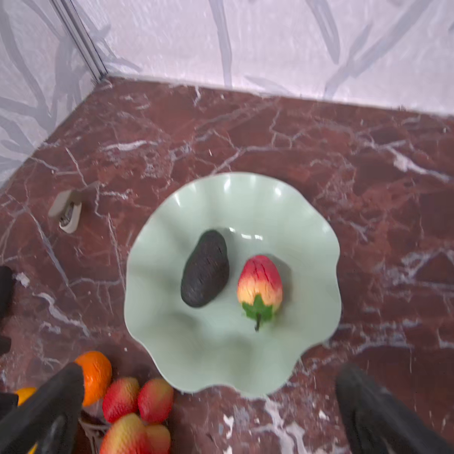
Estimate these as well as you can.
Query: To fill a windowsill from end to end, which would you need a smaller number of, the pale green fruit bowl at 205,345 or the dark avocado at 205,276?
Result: The pale green fruit bowl
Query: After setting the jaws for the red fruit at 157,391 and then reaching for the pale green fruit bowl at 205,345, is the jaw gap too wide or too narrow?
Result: Too narrow
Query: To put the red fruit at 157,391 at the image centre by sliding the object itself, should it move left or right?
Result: Right
